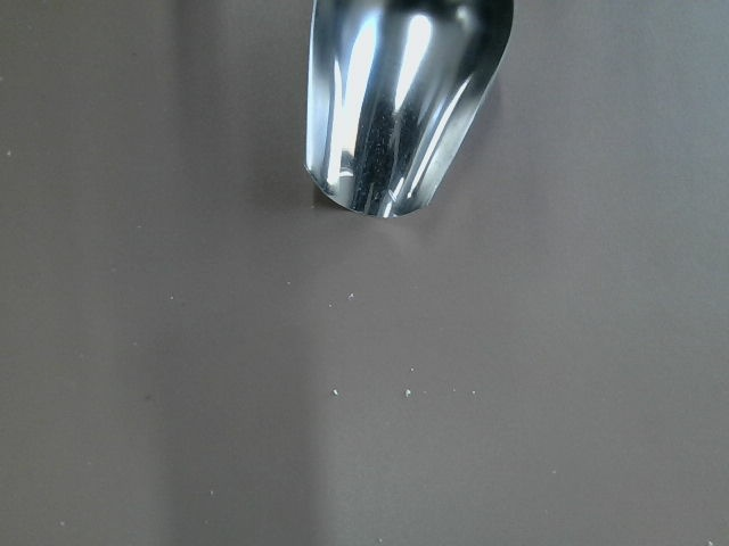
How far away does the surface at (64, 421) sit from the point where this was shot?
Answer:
The image puts the surface at (64, 421) at a depth of 300 millimeters.
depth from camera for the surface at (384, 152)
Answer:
The scene depth at the surface at (384, 152) is 275 millimeters.
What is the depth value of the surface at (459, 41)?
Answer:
The range from the camera to the surface at (459, 41) is 265 millimeters.
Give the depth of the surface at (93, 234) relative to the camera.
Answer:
The surface at (93, 234) sits 298 millimeters from the camera.
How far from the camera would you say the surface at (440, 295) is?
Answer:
Looking through the camera, the surface at (440, 295) is about 295 millimeters away.
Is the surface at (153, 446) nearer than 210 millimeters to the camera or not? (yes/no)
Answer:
No.
